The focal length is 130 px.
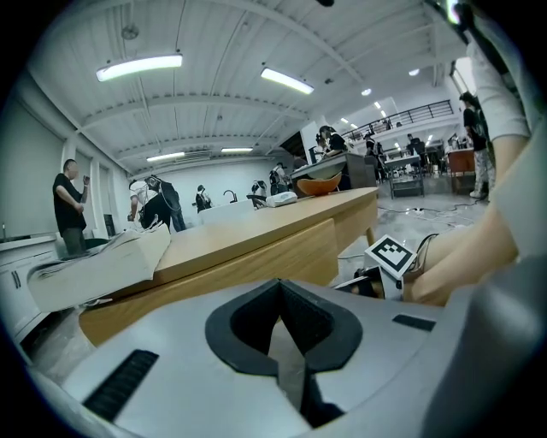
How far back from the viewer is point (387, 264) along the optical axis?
0.499ft

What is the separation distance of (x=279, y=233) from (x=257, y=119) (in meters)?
4.28

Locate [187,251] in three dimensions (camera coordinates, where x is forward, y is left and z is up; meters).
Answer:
(0.151, 0.120, -0.047)

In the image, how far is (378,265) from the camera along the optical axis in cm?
15.3

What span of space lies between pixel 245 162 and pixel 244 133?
136.3 cm

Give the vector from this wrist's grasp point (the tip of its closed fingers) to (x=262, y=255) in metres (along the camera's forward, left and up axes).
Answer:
(0.045, 0.025, 0.006)

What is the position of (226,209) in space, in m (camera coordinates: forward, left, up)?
(1.679, 0.687, 0.107)

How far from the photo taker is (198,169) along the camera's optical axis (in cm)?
421.7

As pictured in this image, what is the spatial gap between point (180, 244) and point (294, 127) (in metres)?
4.81

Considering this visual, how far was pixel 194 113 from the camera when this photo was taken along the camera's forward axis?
2229mm

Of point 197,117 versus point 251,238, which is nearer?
point 251,238

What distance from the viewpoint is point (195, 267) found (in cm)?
11.9

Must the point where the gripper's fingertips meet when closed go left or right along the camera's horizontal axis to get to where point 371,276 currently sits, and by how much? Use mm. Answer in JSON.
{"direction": "right", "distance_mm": 132}

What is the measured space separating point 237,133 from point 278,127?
55.71 inches

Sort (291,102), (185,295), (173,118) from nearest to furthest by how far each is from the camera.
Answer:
(185,295) < (173,118) < (291,102)

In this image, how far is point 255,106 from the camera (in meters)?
2.42

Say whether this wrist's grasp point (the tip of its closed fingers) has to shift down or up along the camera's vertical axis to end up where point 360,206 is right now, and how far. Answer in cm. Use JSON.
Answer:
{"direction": "up", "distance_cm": 8.3}

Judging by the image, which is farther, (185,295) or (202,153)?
(202,153)

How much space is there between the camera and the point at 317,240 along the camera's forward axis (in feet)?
0.68

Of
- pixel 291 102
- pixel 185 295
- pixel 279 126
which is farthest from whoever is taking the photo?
pixel 279 126

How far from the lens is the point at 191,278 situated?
113 millimetres

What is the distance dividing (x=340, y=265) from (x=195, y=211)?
492.8 centimetres

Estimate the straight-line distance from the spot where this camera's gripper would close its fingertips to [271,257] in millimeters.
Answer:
54

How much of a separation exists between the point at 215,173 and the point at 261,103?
300.8 cm

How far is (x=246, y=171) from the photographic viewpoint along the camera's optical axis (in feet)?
16.83

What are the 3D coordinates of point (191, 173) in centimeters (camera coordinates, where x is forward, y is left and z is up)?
(409.7, 314.7, 161.0)

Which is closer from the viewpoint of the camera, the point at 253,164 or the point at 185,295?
the point at 185,295
